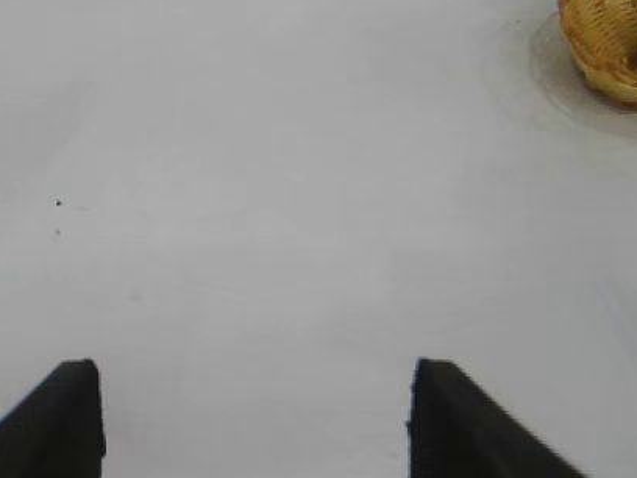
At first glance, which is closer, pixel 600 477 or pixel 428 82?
pixel 600 477

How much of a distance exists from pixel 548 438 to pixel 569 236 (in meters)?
0.11

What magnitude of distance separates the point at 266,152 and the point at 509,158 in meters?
0.13

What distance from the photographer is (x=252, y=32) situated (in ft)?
1.66

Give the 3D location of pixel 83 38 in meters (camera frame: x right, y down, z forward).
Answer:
(-0.147, -0.126, 0.496)

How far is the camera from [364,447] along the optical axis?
0.36 metres

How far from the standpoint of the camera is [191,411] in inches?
14.20

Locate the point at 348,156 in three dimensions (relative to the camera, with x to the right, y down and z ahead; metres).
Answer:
(0.017, -0.046, 0.451)

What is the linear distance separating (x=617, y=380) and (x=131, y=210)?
0.25m

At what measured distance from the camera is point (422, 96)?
480 millimetres

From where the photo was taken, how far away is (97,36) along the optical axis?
0.50 m

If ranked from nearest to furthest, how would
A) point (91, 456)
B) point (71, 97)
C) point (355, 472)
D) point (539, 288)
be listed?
point (91, 456) → point (355, 472) → point (539, 288) → point (71, 97)

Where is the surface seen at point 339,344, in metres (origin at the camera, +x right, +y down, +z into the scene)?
(0.010, 0.050, 0.384)

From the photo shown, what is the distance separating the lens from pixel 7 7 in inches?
20.04

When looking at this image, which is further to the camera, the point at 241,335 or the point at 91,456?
the point at 241,335

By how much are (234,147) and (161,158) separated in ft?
0.14

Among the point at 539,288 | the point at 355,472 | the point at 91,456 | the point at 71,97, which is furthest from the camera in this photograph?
the point at 71,97

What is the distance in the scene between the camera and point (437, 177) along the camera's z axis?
445 millimetres

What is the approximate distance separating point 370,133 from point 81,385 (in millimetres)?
369

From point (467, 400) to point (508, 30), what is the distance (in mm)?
446

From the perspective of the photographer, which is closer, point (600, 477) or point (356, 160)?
point (600, 477)

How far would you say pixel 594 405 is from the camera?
374 mm

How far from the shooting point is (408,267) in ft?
1.35
